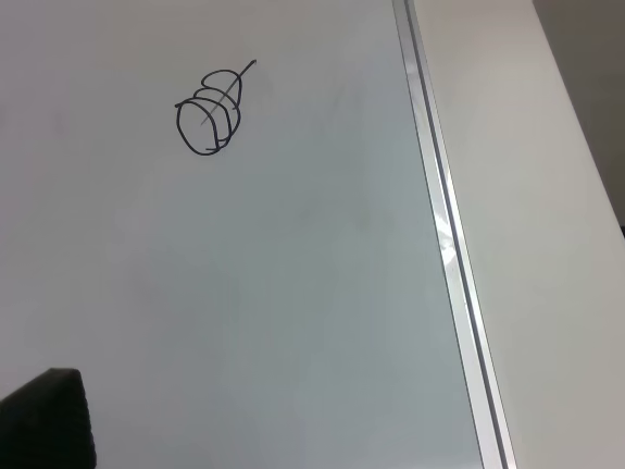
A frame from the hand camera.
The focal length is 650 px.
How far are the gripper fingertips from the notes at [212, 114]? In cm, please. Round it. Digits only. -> 39
